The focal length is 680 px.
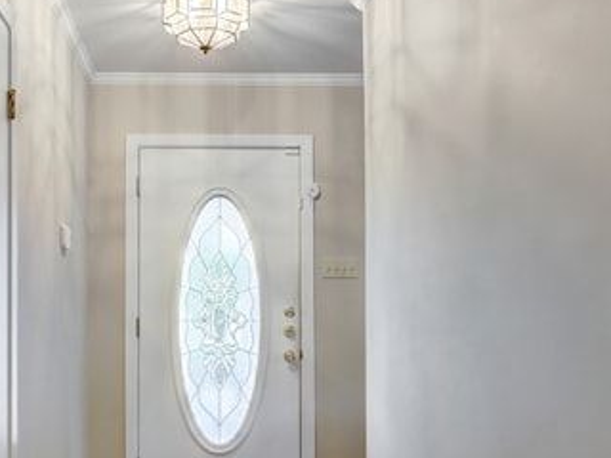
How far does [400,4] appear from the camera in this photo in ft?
7.83

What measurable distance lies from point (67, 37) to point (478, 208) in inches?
83.7

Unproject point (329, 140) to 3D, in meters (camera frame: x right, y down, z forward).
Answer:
(0.12, -0.48, 3.82)

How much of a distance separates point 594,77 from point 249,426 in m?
2.79

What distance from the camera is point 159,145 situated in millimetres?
3673

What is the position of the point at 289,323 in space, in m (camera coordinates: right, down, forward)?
(-0.09, 0.52, 3.67)

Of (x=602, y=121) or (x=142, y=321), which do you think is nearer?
(x=602, y=121)

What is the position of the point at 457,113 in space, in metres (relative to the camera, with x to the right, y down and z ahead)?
(0.38, -0.29, 1.85)

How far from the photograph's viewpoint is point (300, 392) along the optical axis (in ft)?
11.9

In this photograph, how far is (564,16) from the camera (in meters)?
1.33

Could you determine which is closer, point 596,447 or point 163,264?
point 596,447

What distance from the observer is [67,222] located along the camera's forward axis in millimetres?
2991

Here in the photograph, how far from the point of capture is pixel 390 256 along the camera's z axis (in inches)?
95.4

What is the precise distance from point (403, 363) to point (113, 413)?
1.93 meters

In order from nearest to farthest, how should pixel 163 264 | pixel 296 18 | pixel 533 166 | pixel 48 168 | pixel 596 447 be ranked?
pixel 596 447, pixel 533 166, pixel 48 168, pixel 296 18, pixel 163 264

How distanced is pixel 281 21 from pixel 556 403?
2253mm

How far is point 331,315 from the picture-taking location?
146 inches

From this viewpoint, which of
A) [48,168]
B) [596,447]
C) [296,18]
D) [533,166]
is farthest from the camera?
[296,18]

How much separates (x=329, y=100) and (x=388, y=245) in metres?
1.59

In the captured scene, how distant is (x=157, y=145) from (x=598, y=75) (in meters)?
2.78

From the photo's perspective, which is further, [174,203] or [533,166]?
[174,203]

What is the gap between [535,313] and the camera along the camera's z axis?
4.56 feet

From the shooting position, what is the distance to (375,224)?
8.66 feet
